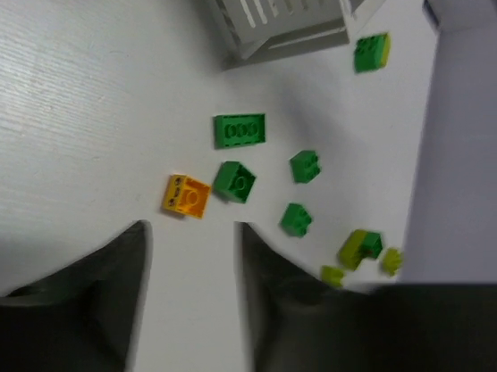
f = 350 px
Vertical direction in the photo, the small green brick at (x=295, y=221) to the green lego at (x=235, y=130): up.
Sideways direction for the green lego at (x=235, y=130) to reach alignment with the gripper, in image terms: left.
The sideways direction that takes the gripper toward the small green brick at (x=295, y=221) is right.
